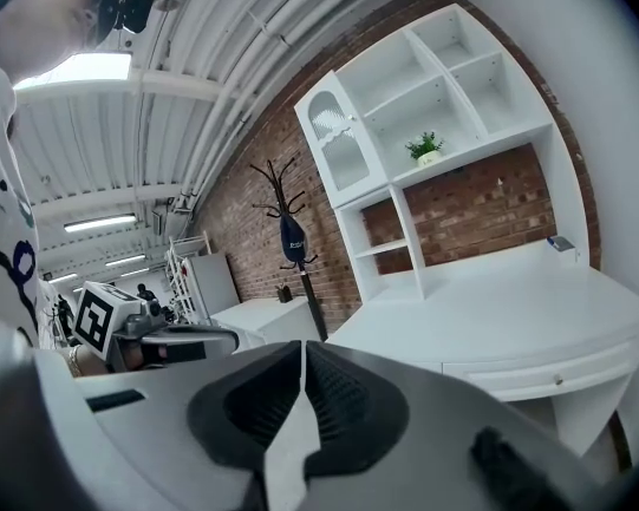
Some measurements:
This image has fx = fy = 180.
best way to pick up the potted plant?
Grip the pot, not the leaves, and keep it upright.

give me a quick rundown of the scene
Indoor space with a brick wall and a white ribbed ceiling with strip lights. A white desk with a mostly empty hutch is on the right, and a coat rack and a white cabinet stand further left. Gripper jaws fill the bottom, and another device with a black and white marker cube is at the left.

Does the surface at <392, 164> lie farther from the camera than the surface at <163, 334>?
Yes

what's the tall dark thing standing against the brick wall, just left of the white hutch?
It's a black coat rack with branching hooks and something dark blue hanging on it.

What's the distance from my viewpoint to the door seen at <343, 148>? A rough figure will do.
Around 76 centimeters.

